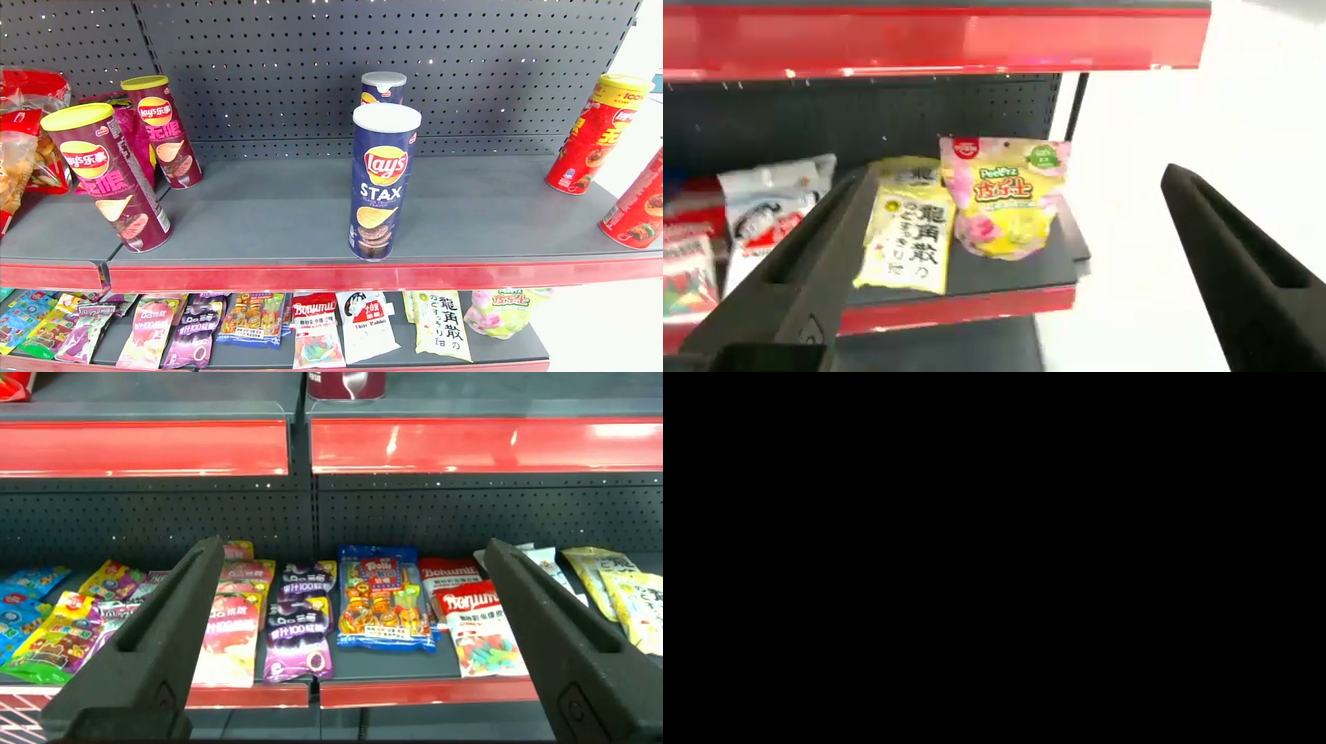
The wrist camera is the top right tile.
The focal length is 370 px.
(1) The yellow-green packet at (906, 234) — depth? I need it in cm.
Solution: Its depth is about 58.3 cm.
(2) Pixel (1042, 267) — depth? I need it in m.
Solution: Estimated at 0.595 m.
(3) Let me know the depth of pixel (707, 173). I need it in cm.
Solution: Around 68.2 cm.
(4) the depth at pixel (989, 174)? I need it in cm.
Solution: Pixel (989, 174) sits about 50.6 cm away.
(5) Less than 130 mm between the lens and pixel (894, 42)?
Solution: no
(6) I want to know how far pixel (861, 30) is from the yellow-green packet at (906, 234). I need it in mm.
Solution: They're about 403 mm apart.
